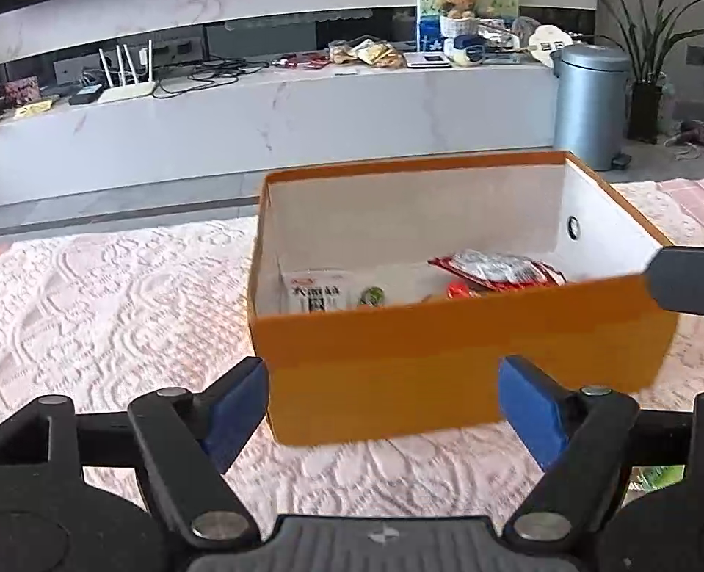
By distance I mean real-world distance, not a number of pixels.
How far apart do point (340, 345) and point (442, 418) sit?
0.099 m

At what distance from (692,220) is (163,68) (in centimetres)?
176.4

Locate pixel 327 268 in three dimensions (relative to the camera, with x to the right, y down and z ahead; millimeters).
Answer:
(-24, -17, 529)

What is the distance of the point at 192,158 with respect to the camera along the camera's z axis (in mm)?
1744

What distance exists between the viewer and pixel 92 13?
1.630 metres

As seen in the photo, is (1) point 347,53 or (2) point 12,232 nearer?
(2) point 12,232

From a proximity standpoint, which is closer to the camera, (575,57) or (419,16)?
(575,57)

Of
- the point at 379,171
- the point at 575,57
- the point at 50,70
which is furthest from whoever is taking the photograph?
the point at 50,70

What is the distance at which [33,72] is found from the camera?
1729 millimetres

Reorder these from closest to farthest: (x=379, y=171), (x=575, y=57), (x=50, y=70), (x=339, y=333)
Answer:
(x=339, y=333) → (x=379, y=171) → (x=575, y=57) → (x=50, y=70)

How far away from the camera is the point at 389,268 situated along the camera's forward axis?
534mm

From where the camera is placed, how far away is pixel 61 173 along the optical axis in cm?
169.5

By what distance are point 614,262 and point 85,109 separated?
5.576 ft

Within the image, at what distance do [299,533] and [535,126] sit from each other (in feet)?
6.365

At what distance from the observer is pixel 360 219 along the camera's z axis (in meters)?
0.500

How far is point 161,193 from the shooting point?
171.0 cm

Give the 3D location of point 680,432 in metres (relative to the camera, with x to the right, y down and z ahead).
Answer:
(0.058, 0.028, 0.083)

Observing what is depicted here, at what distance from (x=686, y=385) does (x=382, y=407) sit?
0.805 feet

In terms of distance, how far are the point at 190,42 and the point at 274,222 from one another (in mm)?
1606

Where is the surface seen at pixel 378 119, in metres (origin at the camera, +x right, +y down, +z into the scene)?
(0.084, -0.548, 1.744)

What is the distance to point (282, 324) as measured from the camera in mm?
302

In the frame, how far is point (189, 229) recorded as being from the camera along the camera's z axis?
0.633m

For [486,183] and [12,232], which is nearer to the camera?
[486,183]
